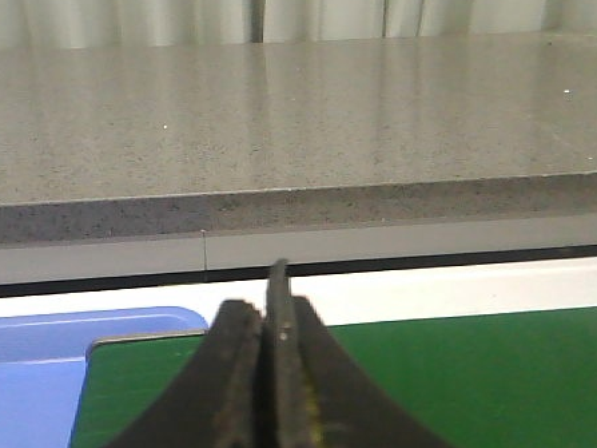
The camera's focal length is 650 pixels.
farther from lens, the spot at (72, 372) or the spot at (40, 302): The spot at (40, 302)
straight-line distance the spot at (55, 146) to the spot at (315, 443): 69 cm
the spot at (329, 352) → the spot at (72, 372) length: 46 cm
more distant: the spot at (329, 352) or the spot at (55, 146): The spot at (55, 146)
